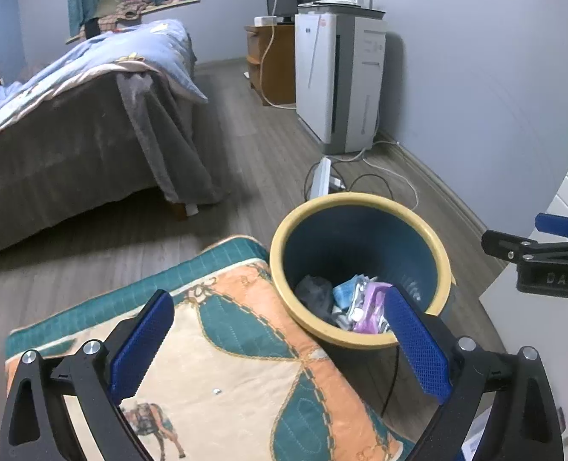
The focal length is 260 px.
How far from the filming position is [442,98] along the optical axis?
2.123 ft

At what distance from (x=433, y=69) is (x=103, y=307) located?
1.036 meters

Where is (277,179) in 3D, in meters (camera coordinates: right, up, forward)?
(-0.024, 0.178, 0.911)

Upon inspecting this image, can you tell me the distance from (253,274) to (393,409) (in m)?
0.398

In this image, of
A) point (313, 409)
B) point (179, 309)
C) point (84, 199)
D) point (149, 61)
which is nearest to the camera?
point (313, 409)

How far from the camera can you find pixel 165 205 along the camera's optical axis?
2.722ft

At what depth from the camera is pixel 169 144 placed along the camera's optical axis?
588mm

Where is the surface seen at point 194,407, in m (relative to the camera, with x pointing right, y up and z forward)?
(-0.100, -0.204, 0.237)

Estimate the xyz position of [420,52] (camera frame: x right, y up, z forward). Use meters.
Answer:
(0.470, 0.595, 0.648)

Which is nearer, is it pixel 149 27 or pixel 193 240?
pixel 193 240

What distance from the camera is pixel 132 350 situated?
0.072 metres

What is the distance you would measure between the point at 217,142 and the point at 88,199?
26.12 inches

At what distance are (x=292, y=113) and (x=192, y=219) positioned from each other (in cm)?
89.3

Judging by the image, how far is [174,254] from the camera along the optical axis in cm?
68.7

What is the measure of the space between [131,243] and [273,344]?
0.631m

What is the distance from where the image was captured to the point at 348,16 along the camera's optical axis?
2.075ft

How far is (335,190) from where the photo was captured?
0.855 metres

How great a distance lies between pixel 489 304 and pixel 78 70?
4.006 ft

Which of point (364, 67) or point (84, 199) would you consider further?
point (364, 67)

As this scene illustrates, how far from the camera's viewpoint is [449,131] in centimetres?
67.4

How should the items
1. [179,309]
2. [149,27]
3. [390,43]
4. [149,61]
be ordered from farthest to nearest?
[149,27]
[390,43]
[149,61]
[179,309]

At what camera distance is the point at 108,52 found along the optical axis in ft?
1.526

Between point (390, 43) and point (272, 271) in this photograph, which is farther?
point (390, 43)
